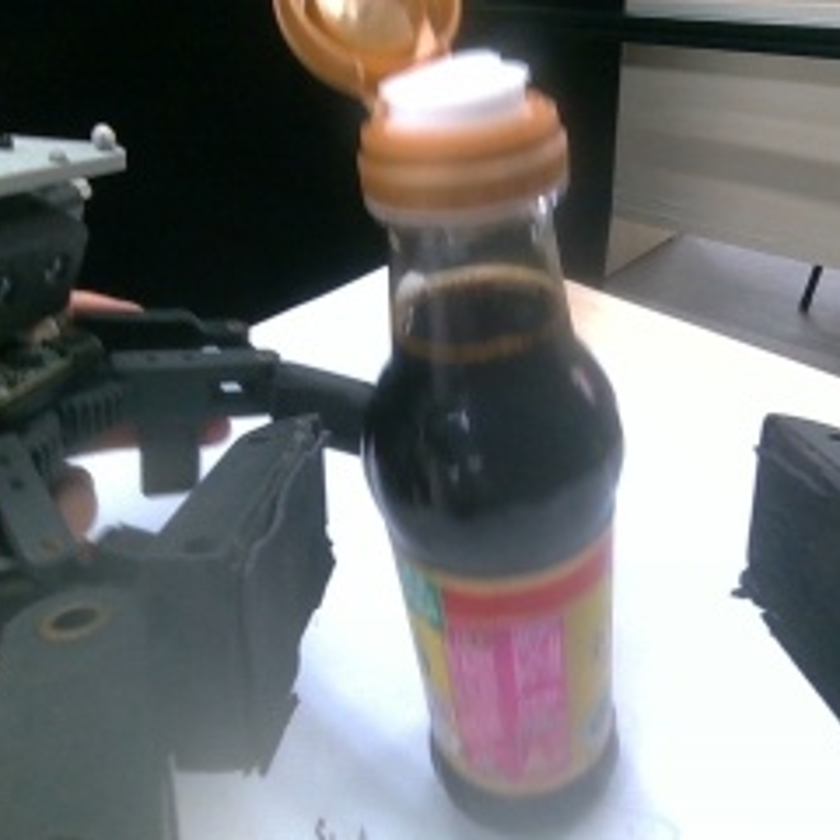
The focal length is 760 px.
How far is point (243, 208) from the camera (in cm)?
112.6
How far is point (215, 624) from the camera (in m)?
0.071
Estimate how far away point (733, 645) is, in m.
0.311
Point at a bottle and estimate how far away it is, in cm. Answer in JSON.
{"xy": [491, 421], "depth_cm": 16.4}
